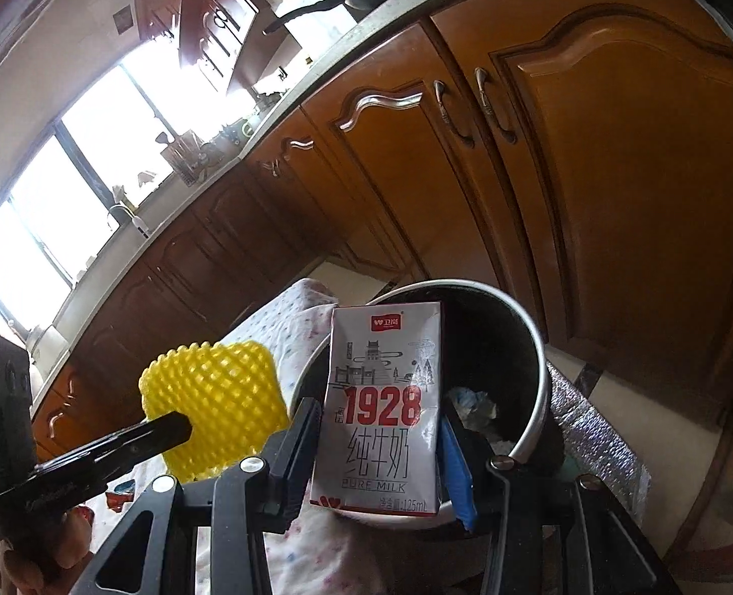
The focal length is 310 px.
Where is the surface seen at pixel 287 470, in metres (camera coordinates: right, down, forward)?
(-0.022, 0.048, 0.075)

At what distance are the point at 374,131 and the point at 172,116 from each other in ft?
6.522

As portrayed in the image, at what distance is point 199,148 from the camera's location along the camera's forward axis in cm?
153.1

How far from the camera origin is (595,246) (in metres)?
0.355

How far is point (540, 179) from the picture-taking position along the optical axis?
1.183 feet

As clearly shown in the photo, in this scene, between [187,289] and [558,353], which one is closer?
[558,353]

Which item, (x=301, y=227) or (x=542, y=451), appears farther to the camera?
(x=301, y=227)

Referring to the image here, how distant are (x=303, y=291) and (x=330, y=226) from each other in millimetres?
633

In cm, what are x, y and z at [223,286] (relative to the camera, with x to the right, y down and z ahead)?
(-74.8, -6.9, 150.6)

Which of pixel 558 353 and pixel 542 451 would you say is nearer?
pixel 542 451

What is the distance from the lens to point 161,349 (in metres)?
1.390

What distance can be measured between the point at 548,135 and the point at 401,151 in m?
0.298

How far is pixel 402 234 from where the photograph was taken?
80.6 cm

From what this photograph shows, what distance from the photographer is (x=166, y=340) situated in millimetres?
1399

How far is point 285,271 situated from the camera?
1659 millimetres

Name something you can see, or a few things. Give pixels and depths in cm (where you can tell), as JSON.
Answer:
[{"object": "bin", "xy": [534, 362]}, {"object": "small milk carton", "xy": [388, 408], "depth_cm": 10.6}, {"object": "net", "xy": [216, 398]}]

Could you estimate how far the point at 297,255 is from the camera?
5.475 ft

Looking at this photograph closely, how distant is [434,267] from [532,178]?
17.93 inches
